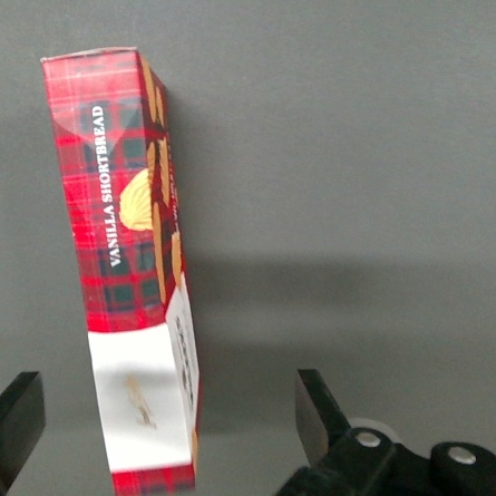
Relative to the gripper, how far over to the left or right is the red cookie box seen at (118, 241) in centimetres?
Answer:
left: 2.3
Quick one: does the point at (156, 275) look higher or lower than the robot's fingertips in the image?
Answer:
higher
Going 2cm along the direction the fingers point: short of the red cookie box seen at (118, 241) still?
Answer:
yes
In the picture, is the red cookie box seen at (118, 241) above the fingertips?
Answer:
yes
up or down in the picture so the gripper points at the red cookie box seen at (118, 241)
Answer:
up
